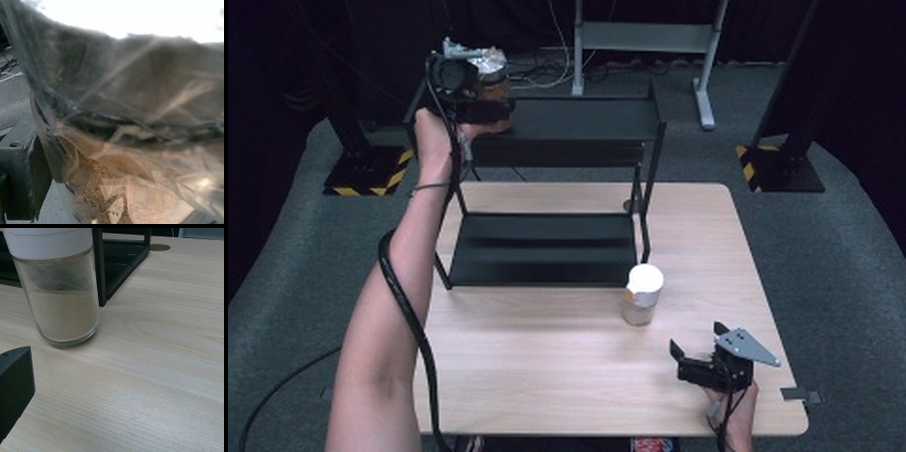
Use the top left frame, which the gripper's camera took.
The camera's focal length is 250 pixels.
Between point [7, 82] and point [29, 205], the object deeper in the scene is point [7, 82].
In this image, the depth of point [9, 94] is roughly 1.75 meters.
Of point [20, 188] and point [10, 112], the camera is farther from point [10, 112].
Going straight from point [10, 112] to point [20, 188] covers 1.67 meters.
